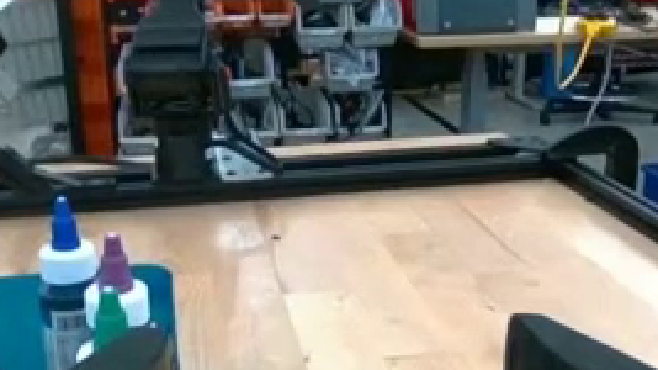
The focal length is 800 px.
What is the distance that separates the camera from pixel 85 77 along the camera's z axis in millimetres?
2632

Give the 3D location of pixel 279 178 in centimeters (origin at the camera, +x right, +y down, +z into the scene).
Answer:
(-4.9, -0.6, 77.1)

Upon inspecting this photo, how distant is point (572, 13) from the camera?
248.6cm

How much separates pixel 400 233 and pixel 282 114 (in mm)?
1668

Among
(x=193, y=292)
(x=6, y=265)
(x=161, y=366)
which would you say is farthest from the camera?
(x=6, y=265)

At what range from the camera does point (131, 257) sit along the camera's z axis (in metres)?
0.627

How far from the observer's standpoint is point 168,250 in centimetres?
64.5

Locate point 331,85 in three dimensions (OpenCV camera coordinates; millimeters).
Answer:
(1, -288, 2337)

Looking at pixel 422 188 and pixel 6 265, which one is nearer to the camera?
pixel 6 265

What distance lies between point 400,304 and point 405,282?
0.038m

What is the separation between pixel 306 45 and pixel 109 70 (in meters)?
0.756

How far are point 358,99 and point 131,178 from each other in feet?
5.477

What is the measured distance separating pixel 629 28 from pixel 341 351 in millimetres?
2106

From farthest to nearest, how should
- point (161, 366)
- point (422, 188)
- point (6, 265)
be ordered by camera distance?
point (422, 188) → point (6, 265) → point (161, 366)

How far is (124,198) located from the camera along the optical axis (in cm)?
74.0

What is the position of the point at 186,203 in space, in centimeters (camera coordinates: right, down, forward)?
(-13.7, 1.8, 75.1)

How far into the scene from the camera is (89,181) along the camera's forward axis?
78.2 cm

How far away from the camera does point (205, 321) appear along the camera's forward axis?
524 mm

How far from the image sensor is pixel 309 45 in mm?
2291

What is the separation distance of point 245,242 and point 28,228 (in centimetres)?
20.5

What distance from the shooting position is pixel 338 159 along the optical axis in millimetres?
832

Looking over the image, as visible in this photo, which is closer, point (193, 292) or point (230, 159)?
point (193, 292)

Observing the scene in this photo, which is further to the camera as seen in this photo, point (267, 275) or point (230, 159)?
point (230, 159)
